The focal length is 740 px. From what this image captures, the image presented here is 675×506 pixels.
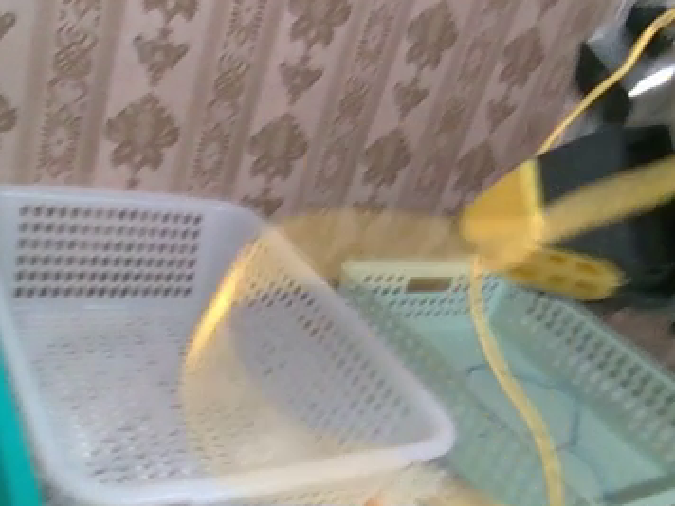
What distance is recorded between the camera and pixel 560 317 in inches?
32.14

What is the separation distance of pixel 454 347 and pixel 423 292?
70mm

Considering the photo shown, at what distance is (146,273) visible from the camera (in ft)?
2.182

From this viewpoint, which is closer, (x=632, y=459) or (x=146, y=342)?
(x=146, y=342)

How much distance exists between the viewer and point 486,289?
860 mm

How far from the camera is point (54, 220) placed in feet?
1.970

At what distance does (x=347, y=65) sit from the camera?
28.23 inches

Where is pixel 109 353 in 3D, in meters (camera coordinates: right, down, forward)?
(-0.188, 0.083, 0.593)

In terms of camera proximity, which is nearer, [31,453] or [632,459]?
[31,453]

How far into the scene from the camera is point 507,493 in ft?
1.838

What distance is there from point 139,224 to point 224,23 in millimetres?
188

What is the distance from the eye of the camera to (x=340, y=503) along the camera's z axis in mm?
467

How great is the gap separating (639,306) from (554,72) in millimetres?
650

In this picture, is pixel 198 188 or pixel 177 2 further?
pixel 198 188

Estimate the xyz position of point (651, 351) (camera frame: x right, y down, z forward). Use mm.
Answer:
(368, 117, 891)

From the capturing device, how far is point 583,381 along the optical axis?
0.788 meters

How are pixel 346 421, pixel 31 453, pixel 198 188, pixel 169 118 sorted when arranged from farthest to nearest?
pixel 198 188, pixel 169 118, pixel 346 421, pixel 31 453

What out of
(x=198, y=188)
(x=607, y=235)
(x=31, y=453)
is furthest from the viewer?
(x=198, y=188)

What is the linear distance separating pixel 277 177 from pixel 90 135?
0.650ft

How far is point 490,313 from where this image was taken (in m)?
0.878

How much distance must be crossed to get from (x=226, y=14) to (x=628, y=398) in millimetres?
531

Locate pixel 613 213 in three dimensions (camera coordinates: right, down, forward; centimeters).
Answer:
(10.0, -1.4, 27.8)

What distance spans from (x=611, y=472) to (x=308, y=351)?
318mm
